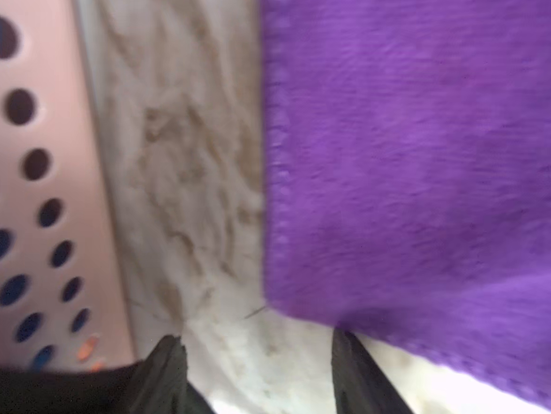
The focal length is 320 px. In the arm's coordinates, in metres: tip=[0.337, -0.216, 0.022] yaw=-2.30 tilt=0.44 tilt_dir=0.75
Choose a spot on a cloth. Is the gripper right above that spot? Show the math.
Cloth: pixel (489, 20)
Going straight down, the gripper lands at: (271, 325)
Offset right in the picture ≈ 0.037 m
Offset up in the picture ≈ 0.084 m
Picture right, in the arm's axes = (cos(yaw), sin(yaw)) = (cos(-2.30), sin(-2.30)) = (-0.666, -0.746)
Picture up, in the arm's axes = (-sin(yaw), cos(yaw)) = (0.746, -0.666)
Move = offset right × picture right + offset up × picture up = 0.037 × (-0.666, -0.746) + 0.084 × (0.746, -0.666) = (0.038, -0.084) m
New position = tip + move = (0.337, -0.216) + (0.038, -0.084) = (0.375, -0.300) m
Length of the move = √(0.038² + (-0.084)²) = 0.092 m
Lined up (within 0.02 m)? 0.092 ≥ 0.02, so no
